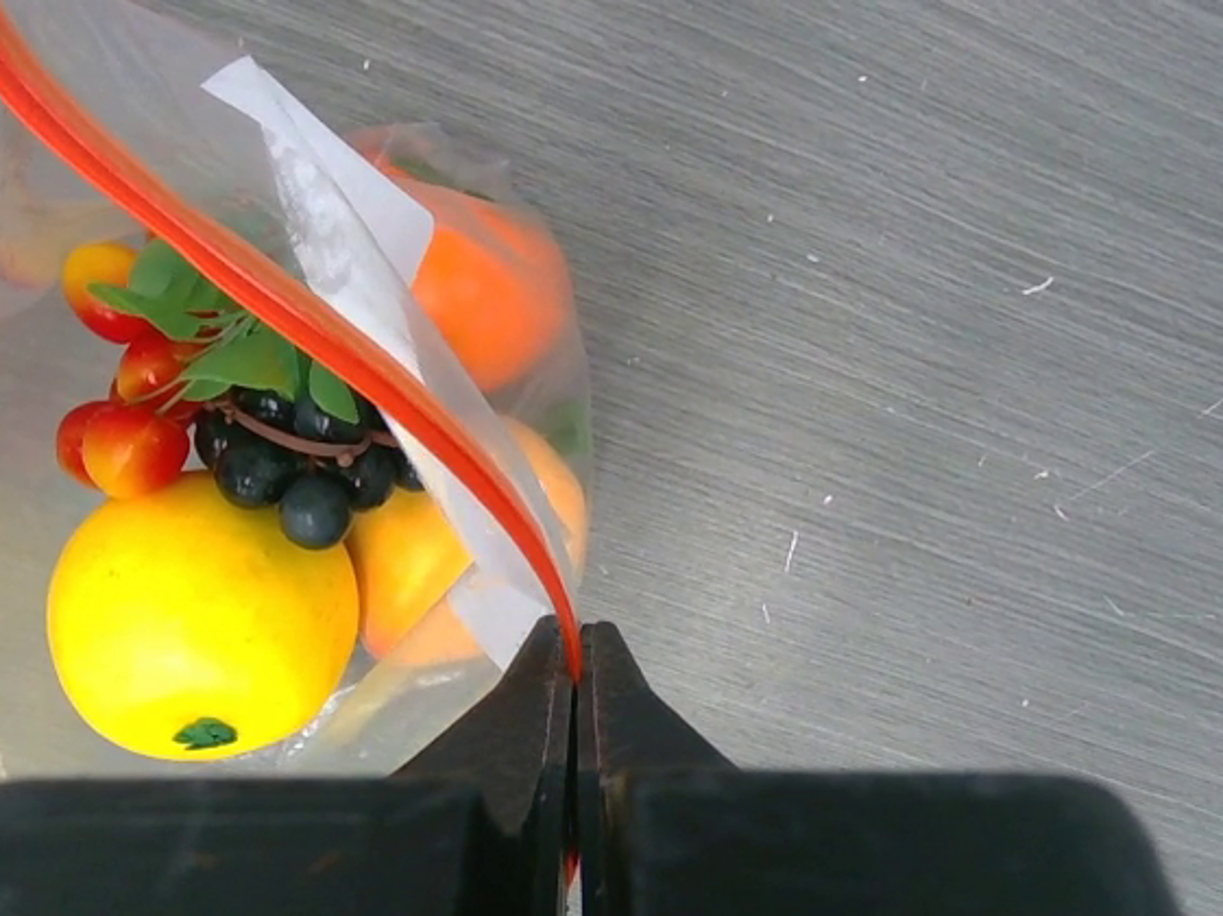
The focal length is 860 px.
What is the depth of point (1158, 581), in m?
0.349
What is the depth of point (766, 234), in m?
0.315
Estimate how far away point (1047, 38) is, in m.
0.306
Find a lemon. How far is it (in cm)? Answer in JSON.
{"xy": [199, 631], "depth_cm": 20.6}
